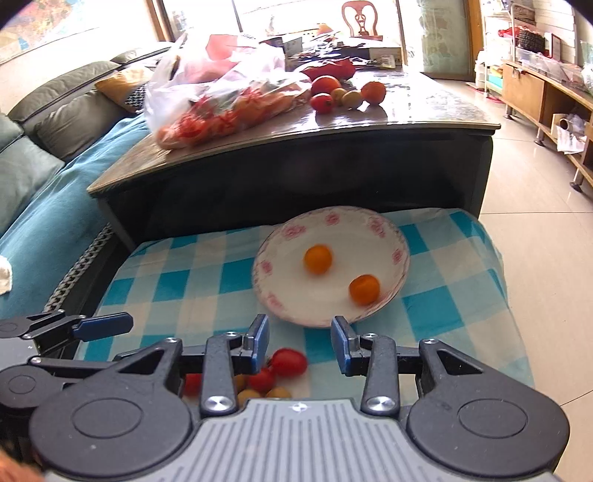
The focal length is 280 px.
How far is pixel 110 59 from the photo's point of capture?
1.079 metres

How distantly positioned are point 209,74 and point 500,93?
195.7 centimetres

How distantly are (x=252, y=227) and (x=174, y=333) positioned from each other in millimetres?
202

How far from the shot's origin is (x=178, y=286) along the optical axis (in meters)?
0.379

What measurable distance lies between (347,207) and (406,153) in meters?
0.109

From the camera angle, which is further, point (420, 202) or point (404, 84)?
point (404, 84)

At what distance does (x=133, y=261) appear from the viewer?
0.441 m

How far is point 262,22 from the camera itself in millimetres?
1856

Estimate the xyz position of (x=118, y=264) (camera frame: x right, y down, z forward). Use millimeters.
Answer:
(-386, 13, 500)

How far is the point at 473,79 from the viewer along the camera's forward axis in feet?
5.943

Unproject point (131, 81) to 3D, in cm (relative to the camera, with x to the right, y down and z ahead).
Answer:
(-84.7, -89.0, 98.9)

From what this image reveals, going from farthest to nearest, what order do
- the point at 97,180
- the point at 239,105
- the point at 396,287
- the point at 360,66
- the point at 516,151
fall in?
the point at 516,151
the point at 360,66
the point at 97,180
the point at 239,105
the point at 396,287

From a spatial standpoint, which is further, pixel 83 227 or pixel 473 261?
pixel 83 227

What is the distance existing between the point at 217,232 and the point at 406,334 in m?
0.328

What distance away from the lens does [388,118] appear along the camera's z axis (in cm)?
28.3

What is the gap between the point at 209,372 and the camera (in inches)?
2.75

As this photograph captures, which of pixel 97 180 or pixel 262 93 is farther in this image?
pixel 97 180

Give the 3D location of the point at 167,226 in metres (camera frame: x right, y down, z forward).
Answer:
(-0.230, -0.056, 0.445)

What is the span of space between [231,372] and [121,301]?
1.339 feet

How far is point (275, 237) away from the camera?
14.24 inches

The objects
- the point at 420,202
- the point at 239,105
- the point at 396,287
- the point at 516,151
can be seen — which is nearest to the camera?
the point at 396,287

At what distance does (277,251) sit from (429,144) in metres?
0.241

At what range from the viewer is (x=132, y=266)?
0.432m
